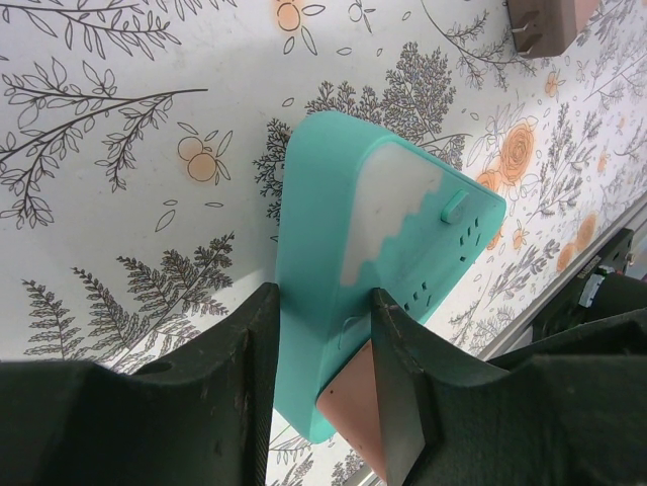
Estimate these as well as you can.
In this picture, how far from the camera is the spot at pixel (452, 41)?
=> 19.3 centimeters.
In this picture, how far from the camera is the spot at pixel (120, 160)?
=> 12.1 centimeters.
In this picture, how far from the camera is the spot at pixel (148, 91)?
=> 12.0 centimeters.
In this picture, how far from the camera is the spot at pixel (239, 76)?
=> 13.5 centimeters.
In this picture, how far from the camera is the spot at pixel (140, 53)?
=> 11.6 centimeters.
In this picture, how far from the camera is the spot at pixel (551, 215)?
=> 32.0 centimeters.
